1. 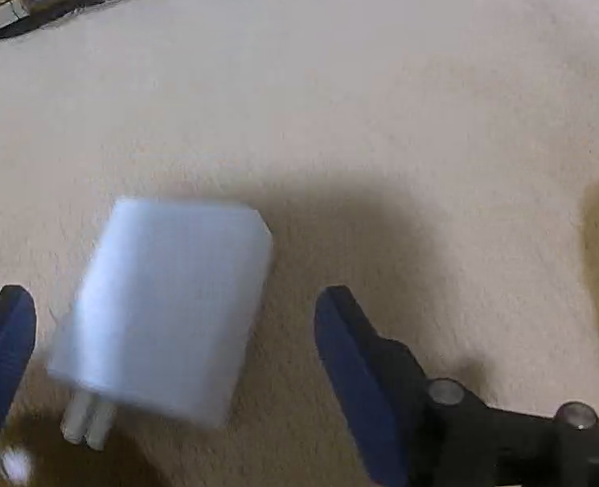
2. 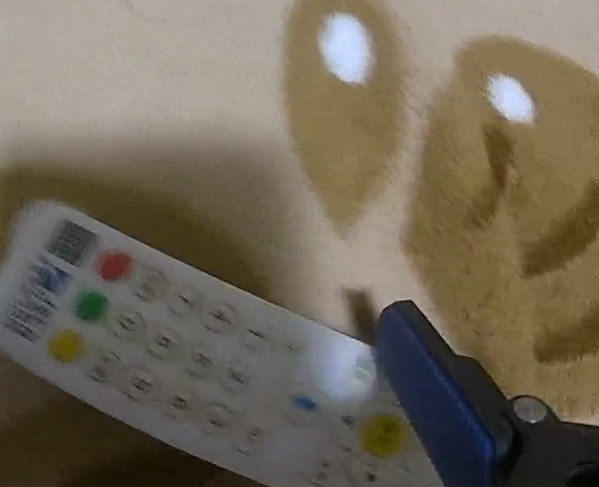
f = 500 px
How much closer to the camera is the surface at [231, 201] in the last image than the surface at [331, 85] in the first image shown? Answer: 1.9 inches.
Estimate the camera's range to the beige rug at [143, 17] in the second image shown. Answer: 6.1 inches.
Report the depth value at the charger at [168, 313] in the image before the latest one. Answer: 5.5 inches.
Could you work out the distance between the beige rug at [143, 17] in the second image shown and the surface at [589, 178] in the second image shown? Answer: 7.3 inches.
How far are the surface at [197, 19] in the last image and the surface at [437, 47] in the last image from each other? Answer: 3.7 inches.
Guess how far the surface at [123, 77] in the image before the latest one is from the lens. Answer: 8.1 inches.
